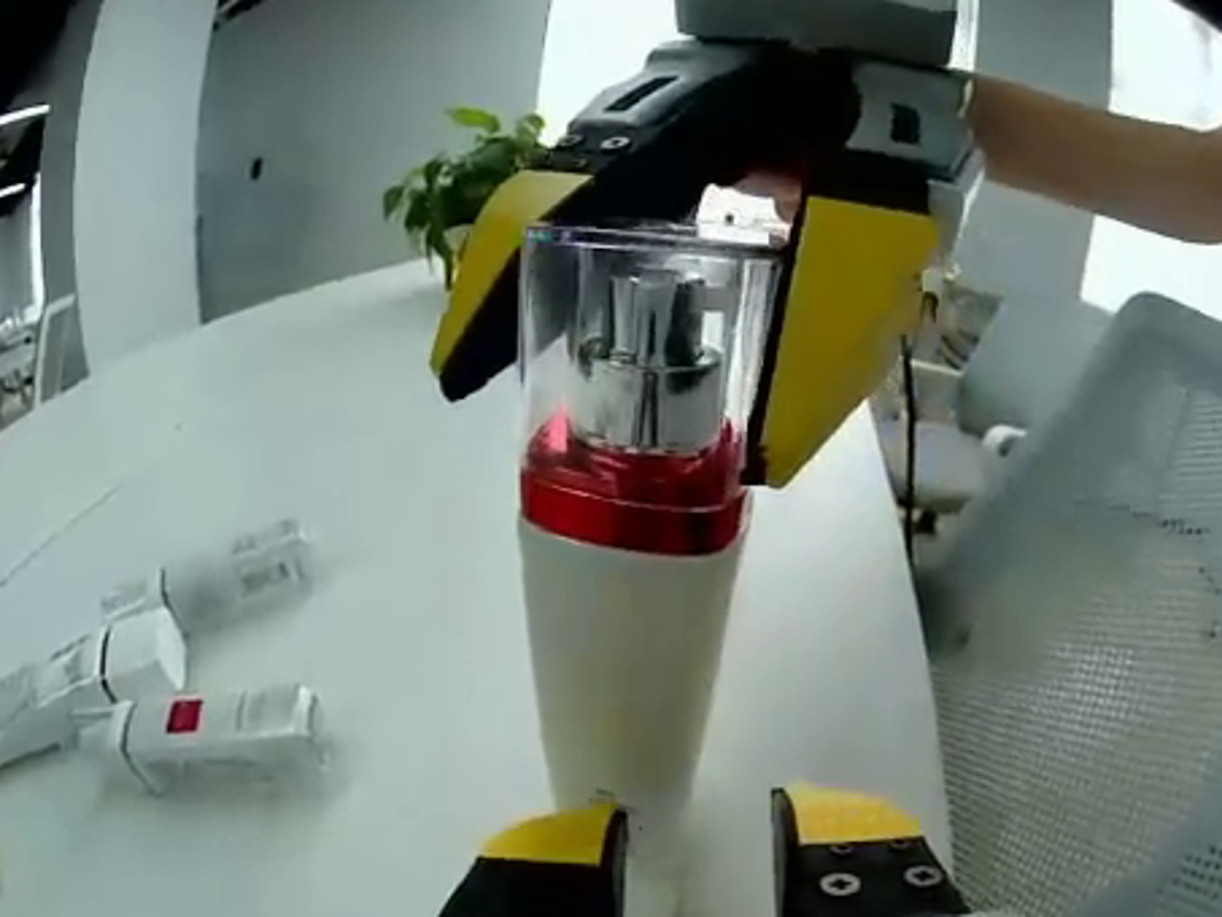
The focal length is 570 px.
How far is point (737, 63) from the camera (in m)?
0.11
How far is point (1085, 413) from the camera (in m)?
0.22
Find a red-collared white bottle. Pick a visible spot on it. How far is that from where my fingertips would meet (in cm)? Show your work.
Where the fingertips would meet: at (683, 750), depth ≈ 12.4 cm
Red-collared white bottle: at (643, 324), depth ≈ 7.8 cm
Forward = object depth − fingertip depth = 7.8 − 12.4 = -4.6 cm
Right of the fingertips ≈ -0.5 cm
Down from the fingertips ≈ -8.0 cm
Total distance = √(forward² + right² + down²) = √((-4.6)² + (-0.5)² + (-8.0)²) = 9.2 cm
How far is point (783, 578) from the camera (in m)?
0.29
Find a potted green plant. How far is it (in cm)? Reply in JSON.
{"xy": [441, 198], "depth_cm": 74.6}
